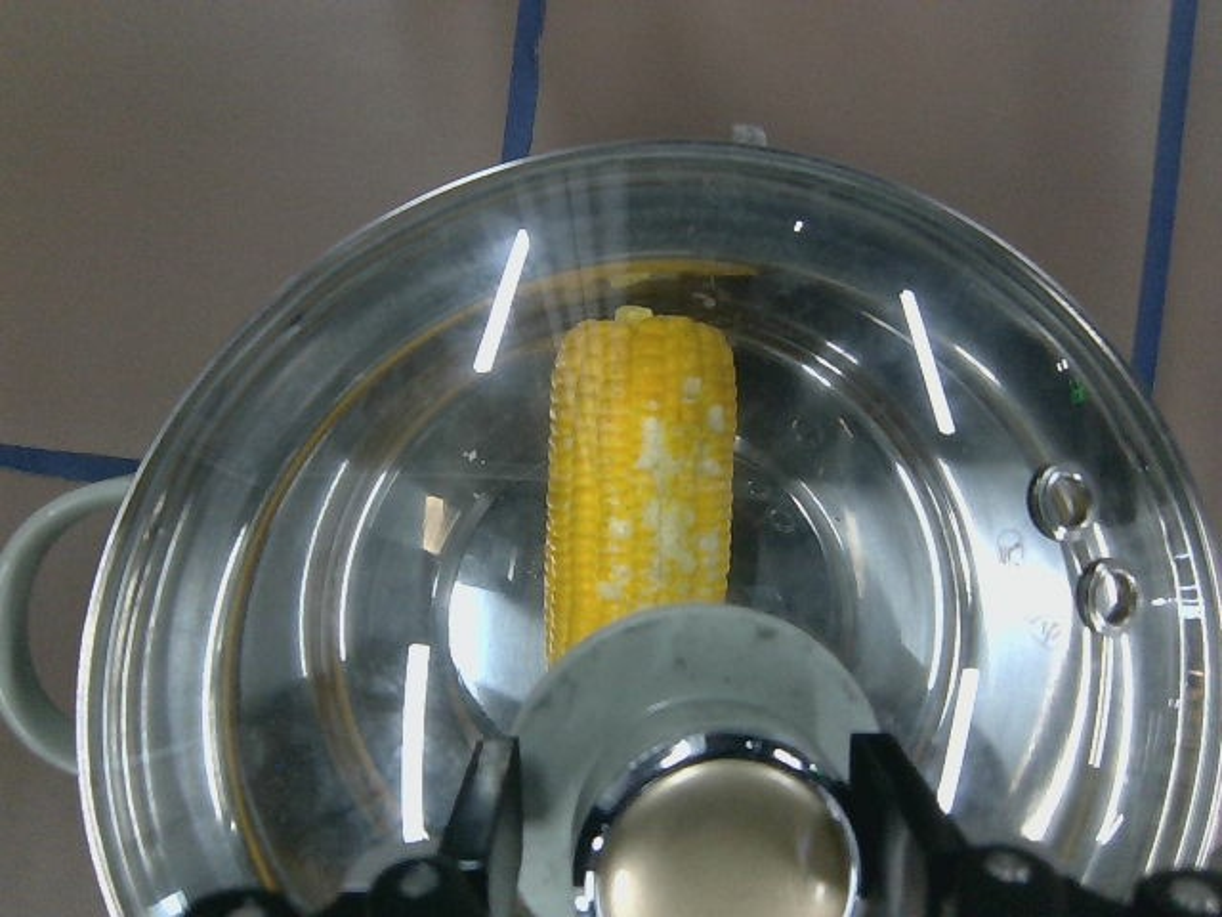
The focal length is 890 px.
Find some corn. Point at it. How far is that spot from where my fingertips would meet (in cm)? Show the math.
Where the fingertips would meet: at (680, 778), depth ~ 16.0 cm
Corn: at (642, 381), depth ~ 22.4 cm
Forward = object depth - fingertip depth = 22.4 - 16.0 = 6.4 cm
Right of the fingertips ~ -0.5 cm
Down from the fingertips ~ -7.7 cm
Total distance = sqrt(forward**2 + right**2 + down**2) = sqrt(6.4**2 + (-0.5)**2 + (-7.7)**2) = 10.0 cm
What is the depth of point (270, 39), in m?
0.32
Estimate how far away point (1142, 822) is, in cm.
20.9
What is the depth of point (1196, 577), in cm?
20.3
